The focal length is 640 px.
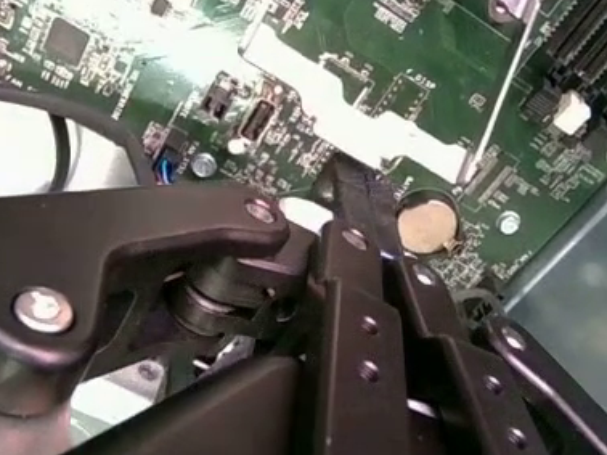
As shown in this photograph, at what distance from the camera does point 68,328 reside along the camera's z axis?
0.070 metres

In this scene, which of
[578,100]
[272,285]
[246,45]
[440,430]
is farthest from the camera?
[578,100]

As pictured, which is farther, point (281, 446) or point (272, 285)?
point (272, 285)

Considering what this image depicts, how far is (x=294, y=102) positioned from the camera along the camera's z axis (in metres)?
0.193

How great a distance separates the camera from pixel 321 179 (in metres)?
0.162

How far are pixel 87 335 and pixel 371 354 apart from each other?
38 millimetres

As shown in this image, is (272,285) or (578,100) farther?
(578,100)

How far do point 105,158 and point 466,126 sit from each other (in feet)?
0.392

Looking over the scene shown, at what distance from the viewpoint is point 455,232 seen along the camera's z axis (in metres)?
0.207

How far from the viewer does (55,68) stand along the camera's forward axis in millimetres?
189

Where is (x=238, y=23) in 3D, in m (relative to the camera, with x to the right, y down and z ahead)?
(-0.018, -0.057, 0.181)

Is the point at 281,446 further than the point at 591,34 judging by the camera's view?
No

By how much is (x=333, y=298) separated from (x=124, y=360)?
0.111ft

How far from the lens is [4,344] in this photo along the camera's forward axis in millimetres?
64

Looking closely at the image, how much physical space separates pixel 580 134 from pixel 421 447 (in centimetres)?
12.5

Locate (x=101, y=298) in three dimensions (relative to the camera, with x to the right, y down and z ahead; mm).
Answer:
(-25, 9, 77)

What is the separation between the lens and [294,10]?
179 mm

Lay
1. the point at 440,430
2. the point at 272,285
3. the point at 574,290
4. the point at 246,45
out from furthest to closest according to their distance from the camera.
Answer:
the point at 574,290, the point at 246,45, the point at 272,285, the point at 440,430

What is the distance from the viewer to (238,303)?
0.110m

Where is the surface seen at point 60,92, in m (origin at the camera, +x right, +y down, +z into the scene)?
(-0.074, -0.041, 0.193)

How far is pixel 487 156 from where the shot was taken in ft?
0.654

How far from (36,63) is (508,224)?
0.508 feet
